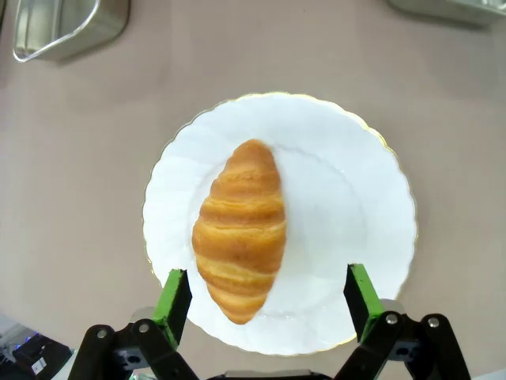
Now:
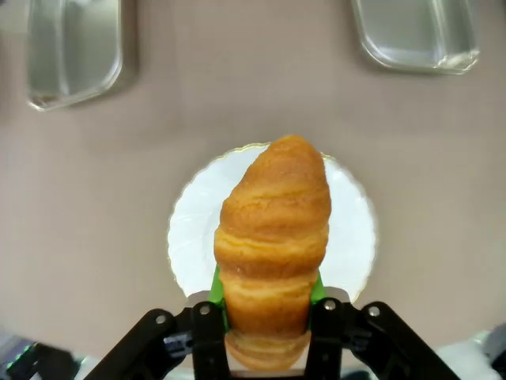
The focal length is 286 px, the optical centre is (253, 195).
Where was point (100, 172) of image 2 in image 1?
[80, 132]
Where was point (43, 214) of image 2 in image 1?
[27, 180]
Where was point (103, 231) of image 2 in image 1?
[81, 201]
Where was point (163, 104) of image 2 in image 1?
[150, 51]
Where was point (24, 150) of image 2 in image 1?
[16, 112]
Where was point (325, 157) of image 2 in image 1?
[347, 112]
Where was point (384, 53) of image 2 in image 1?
out of view
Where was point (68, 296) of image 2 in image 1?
[48, 274]
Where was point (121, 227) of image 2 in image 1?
[98, 197]
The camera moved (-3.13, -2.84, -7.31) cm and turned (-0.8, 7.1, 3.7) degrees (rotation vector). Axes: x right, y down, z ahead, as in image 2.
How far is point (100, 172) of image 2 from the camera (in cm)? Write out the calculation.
Same point in image 1: (80, 132)
Lens distortion: too large to triangulate
Depth by eye: about 29.7 cm
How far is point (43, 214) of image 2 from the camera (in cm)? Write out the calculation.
Same point in image 1: (27, 180)
Lens distortion: too large to triangulate
Depth by eye: about 31.7 cm
